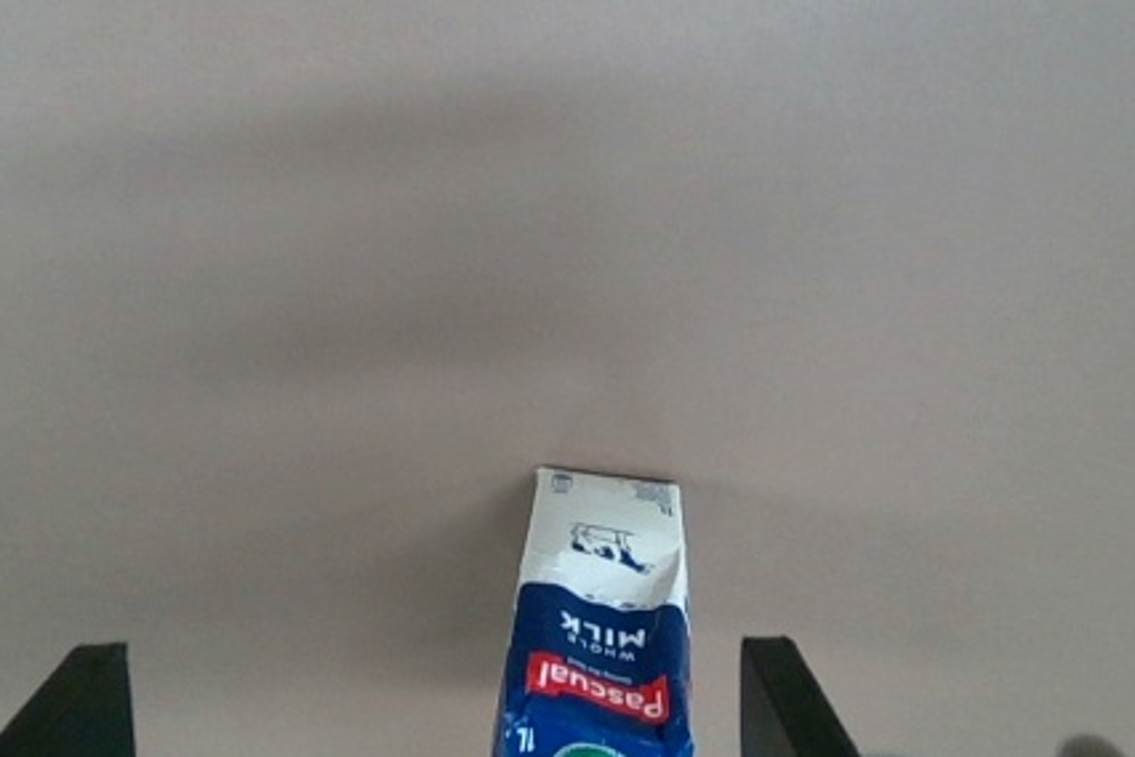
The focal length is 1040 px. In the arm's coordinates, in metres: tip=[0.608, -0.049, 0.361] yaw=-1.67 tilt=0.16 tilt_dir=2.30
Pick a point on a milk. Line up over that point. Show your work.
Milk: at (592, 721)
Going straight down, the gripper lands at: (554, 231)
Gap right in the picture ≈ 0.023 m
Gap up in the picture ≈ -0.146 m
Picture right, in the arm's axes = (cos(yaw), sin(yaw)) = (cos(-1.67), sin(-1.67)) = (-0.099, -0.995)
Picture up, in the arm's axes = (-sin(yaw), cos(yaw)) = (0.995, -0.099)
Move = gap right × picture right + gap up × picture up = 0.023 × (-0.099, -0.995) + (-0.146) × (0.995, -0.099) = (-0.148, -0.008) m
New position = tip + move = (0.608, -0.049) + (-0.148, -0.008) = (0.460, -0.057) m
Distance to move = √((-0.148)² + (-0.008)²) = 0.148 m
Already lined up (within 0.02 m)? 0.148 ≥ 0.02, so no
